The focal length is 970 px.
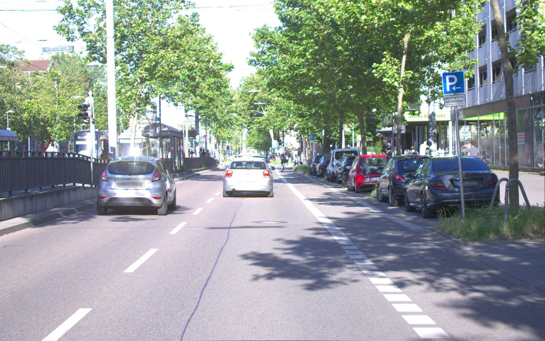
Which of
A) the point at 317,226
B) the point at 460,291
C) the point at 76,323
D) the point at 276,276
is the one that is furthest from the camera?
the point at 317,226

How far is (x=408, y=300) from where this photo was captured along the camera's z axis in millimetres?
10116

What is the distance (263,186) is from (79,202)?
844cm

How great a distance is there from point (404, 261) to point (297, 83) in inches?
1178

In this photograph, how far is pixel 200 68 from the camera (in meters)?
45.2

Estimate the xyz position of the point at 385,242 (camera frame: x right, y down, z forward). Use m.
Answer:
(1.98, 1.29, 16.72)

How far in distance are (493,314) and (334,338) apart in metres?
2.01

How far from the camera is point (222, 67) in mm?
46661

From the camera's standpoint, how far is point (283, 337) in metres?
7.89

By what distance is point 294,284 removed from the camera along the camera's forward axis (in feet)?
36.7

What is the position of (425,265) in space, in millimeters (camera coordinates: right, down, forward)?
(2131, 1346, 13353)

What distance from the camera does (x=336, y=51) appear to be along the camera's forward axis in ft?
139

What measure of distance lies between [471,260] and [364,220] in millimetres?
7827

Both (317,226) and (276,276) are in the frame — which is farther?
(317,226)

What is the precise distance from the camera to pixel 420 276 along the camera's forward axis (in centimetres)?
1219

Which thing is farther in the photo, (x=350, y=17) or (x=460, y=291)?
(x=350, y=17)

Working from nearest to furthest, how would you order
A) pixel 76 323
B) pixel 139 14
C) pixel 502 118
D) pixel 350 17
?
1. pixel 76 323
2. pixel 350 17
3. pixel 139 14
4. pixel 502 118

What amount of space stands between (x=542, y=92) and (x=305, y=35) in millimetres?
18909

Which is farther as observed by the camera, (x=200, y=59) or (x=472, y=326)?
(x=200, y=59)

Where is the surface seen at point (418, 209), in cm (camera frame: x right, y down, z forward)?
(387, 109, 2539)

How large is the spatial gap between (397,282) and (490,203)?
10853 millimetres

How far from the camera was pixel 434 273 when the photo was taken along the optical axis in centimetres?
1251

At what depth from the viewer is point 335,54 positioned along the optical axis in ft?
132
